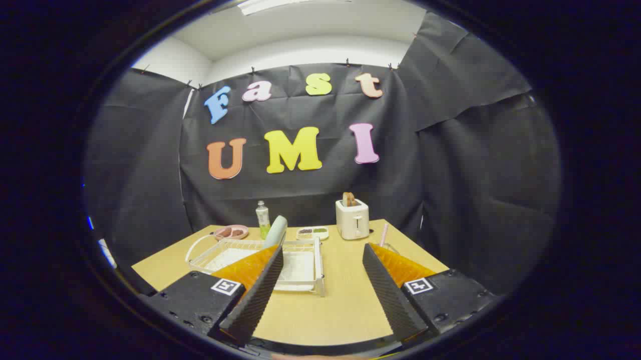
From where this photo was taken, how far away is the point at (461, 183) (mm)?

Somewhere near 608 millimetres.

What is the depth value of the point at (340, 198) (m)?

1.014 metres, roughly.

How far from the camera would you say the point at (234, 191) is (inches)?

37.7 inches.

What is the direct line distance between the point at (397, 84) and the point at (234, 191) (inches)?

About 60.4 inches.

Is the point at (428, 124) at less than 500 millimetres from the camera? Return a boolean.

False

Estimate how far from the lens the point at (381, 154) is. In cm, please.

101.1 centimetres or so.

